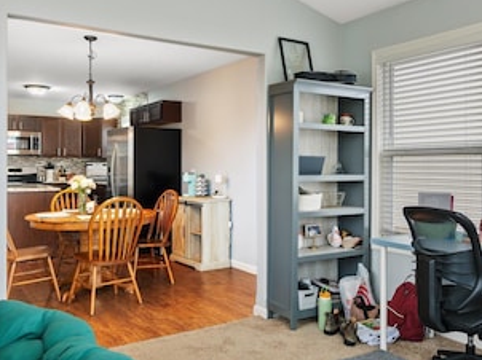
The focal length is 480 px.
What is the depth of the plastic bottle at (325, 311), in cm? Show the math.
Edges: (325, 289), (325, 332)
Real span: about 31.6 cm
Apparent span = 332 - 289 = 43 px
Depth = focal length * real span / apparent span = 480 * 31.6 / 43 = 352.7 cm
